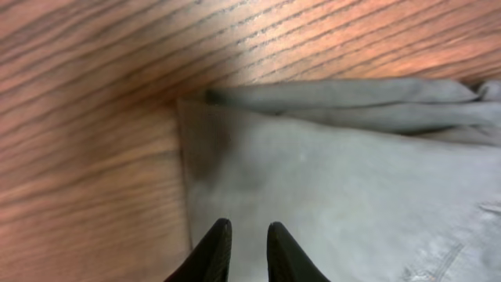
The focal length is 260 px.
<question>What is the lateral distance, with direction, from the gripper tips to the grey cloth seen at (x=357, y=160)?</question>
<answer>Around 6.6 cm to the right.</answer>
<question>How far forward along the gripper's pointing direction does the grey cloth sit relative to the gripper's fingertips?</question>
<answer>Something like 6.6 cm.</answer>
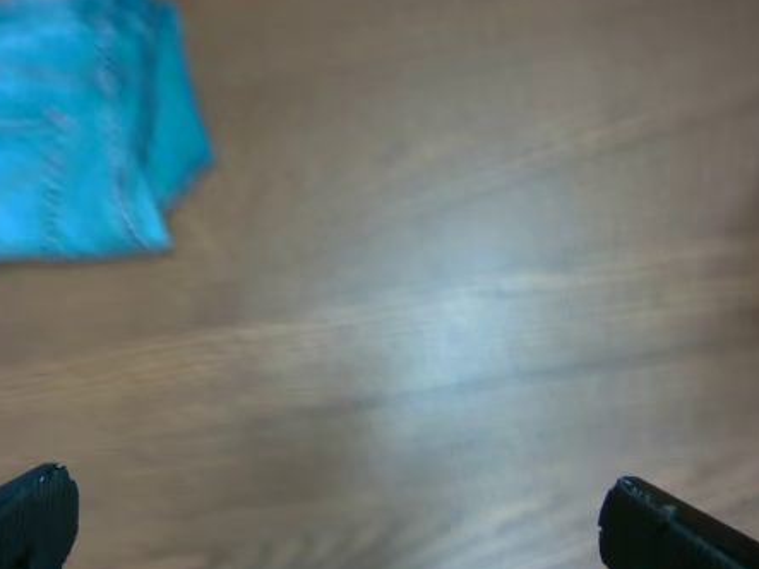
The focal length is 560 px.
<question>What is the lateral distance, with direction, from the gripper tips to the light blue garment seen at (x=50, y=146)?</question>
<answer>Around 22.6 cm to the left.</answer>
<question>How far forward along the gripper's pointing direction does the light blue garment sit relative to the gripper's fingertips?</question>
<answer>Something like 36.4 cm.</answer>
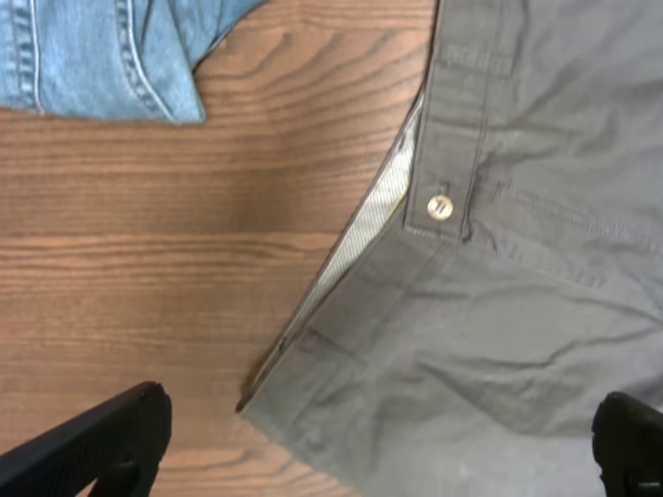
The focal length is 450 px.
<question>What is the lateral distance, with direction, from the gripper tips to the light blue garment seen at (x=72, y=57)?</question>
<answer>Around 16.6 cm to the left.</answer>
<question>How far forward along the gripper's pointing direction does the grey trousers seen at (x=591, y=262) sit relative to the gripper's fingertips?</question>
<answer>Something like 19.9 cm.</answer>
